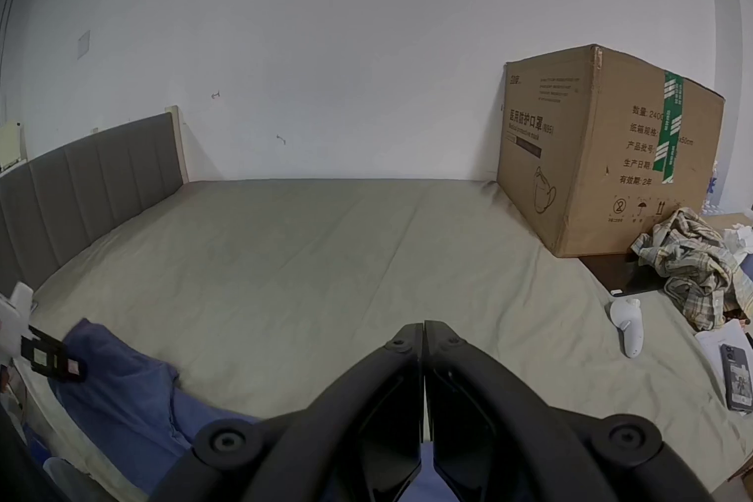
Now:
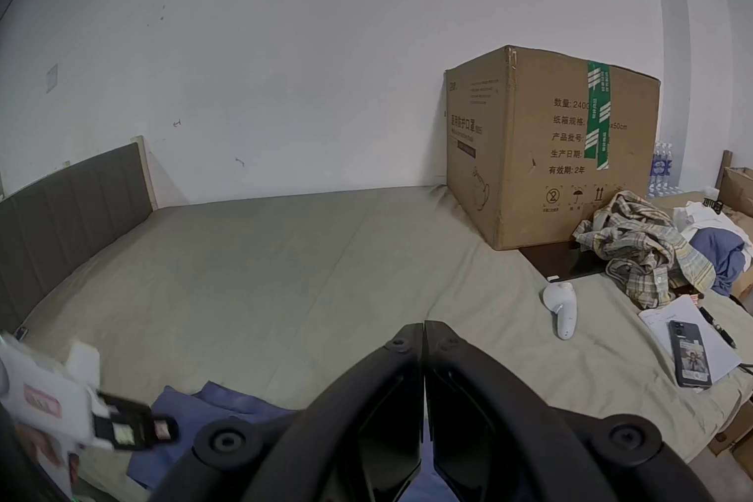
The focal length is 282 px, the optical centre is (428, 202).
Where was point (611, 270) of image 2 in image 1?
[669, 288]
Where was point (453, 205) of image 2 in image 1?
[507, 205]
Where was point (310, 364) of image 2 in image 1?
hidden
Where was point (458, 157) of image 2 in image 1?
[516, 155]
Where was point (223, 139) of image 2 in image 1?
[264, 114]
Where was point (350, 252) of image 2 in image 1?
[405, 247]
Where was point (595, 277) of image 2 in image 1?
[654, 294]
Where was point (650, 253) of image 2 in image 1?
[712, 275]
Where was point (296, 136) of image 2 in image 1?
[343, 118]
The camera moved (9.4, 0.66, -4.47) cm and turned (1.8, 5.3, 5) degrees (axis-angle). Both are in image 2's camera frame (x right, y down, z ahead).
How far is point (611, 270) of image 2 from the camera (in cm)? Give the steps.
Same point in image 1: (669, 288)
Lens distortion: too large to triangulate
Depth: about 55.6 cm
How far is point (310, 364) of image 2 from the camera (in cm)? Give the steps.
Same point in image 1: hidden, so can't triangulate
Depth: about 36.8 cm
